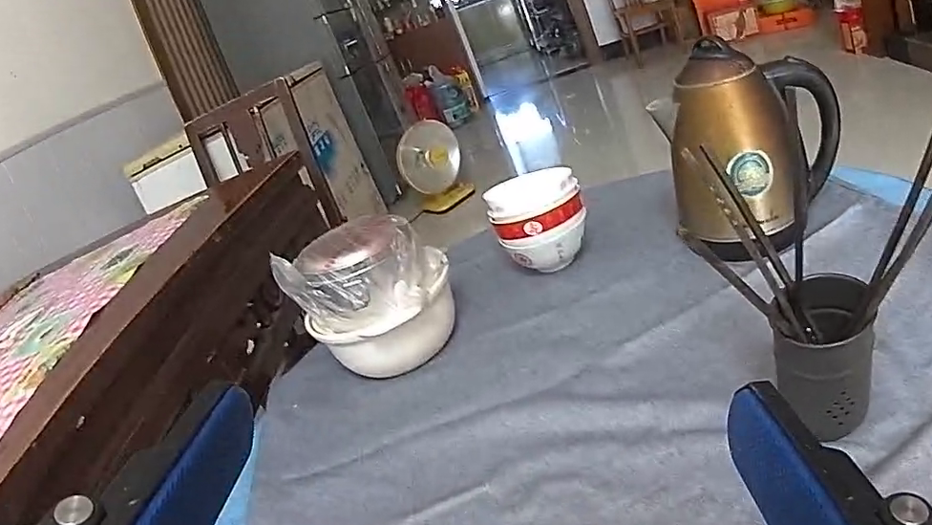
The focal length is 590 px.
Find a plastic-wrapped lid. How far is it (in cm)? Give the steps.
Location: (350, 261)
Opposite edges: (294, 300), (419, 253)
Size in the image = √((419 - 294)² + (300 - 253)²) = 134 px
True size ≈ 15.0 cm
Depth = focal length · true size / size in the image = 590 · 15.0 / 134 = 66.0 cm
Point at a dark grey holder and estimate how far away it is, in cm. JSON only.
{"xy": [824, 368], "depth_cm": 33.4}
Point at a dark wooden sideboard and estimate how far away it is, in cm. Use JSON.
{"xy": [125, 311], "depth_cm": 57.1}
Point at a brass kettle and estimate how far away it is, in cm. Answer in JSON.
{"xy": [741, 158], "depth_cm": 56.7}
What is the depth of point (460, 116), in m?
4.352
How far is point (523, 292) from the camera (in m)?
0.723
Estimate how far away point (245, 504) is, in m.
0.518
